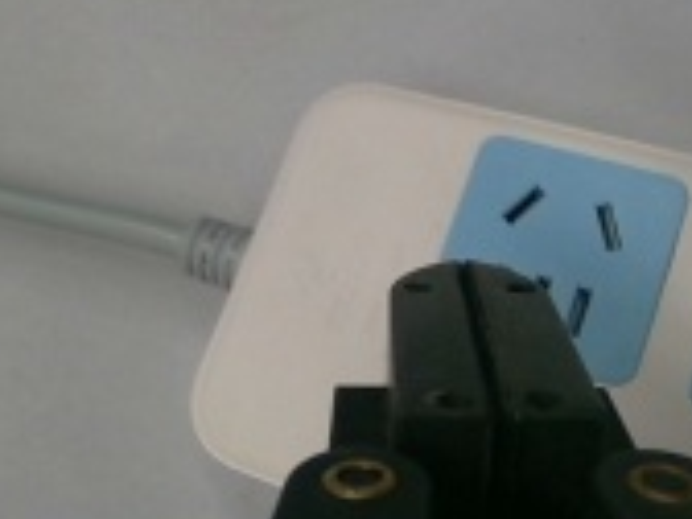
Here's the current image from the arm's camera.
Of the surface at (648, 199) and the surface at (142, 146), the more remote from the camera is the surface at (142, 146).
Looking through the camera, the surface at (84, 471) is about 18.1 cm away.
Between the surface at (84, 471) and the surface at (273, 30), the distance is 10.2 cm.
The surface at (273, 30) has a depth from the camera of 19.9 cm.
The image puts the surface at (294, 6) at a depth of 20.0 cm.
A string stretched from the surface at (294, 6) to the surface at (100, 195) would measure 6.0 cm.
